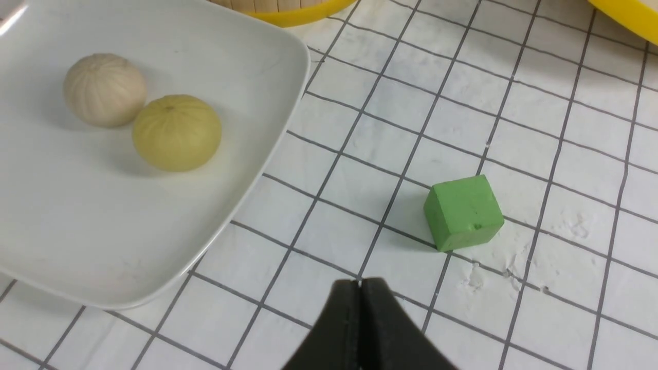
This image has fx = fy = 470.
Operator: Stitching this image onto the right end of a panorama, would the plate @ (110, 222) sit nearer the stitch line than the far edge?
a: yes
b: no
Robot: a
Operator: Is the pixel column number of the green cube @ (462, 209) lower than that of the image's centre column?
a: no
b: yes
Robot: a
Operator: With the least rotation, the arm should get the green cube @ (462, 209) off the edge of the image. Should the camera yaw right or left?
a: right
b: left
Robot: b
